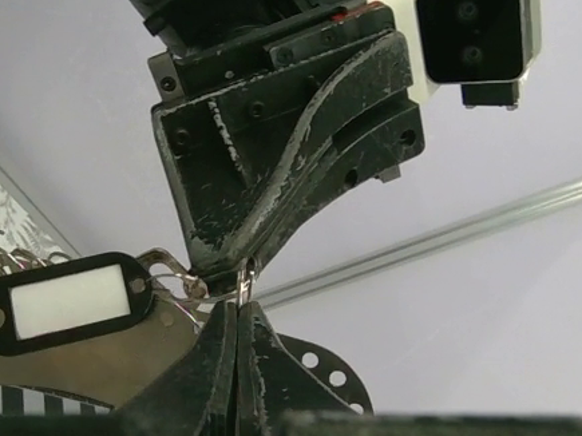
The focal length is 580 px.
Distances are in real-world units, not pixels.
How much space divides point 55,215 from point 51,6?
0.34m

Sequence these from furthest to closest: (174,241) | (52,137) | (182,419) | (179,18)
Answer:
(174,241)
(52,137)
(179,18)
(182,419)

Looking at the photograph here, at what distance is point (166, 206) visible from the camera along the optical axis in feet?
3.11

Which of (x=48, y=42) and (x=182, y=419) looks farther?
(x=48, y=42)

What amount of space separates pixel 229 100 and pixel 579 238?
0.92 meters

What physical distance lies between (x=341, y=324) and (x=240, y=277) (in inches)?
35.08

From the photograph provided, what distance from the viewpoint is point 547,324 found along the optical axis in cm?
90.2

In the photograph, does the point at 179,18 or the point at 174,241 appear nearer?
the point at 179,18

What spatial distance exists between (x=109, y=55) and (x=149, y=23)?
495 mm

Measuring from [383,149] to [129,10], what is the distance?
24.28 inches

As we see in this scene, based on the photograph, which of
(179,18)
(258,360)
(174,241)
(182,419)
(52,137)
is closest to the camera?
(182,419)

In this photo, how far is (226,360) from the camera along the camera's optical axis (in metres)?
0.10

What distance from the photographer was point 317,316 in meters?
1.06

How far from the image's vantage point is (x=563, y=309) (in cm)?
91.2

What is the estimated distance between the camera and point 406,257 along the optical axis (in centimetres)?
107.4

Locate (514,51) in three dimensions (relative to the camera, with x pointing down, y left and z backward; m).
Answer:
(-0.064, -0.086, -0.234)

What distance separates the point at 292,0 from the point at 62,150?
650 millimetres

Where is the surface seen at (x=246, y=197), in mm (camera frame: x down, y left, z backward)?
(-6, 14, -182)

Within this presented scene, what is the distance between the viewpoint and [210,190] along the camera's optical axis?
7.49 inches

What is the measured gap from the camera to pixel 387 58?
21.7cm

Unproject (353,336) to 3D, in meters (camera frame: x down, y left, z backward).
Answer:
(0.205, -0.106, -1.007)

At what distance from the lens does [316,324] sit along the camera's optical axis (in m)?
1.05

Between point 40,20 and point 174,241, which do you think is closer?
point 40,20
